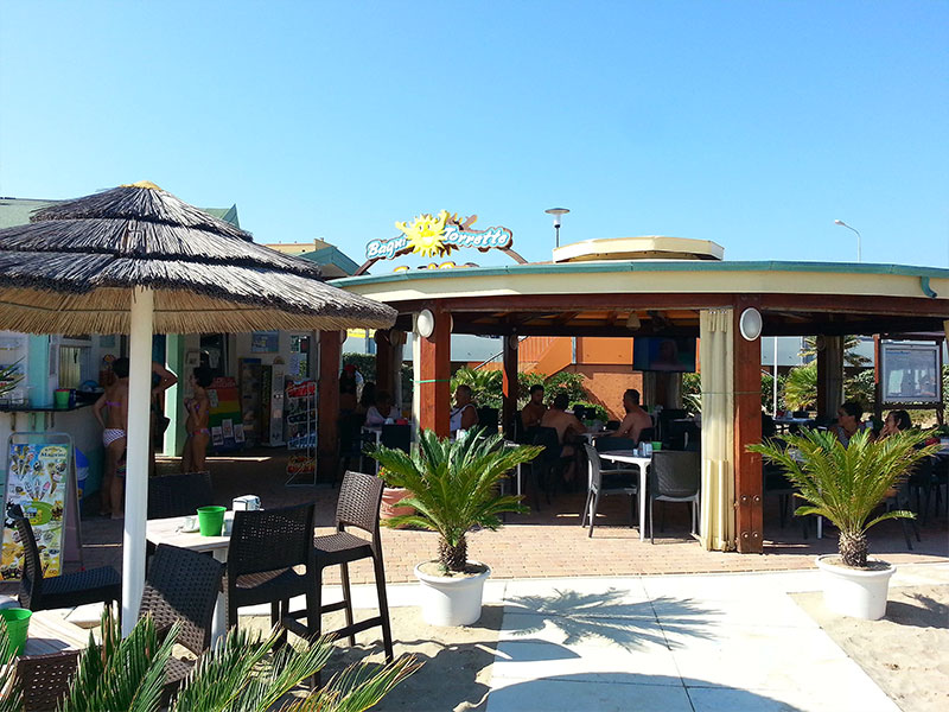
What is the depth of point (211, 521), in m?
4.191
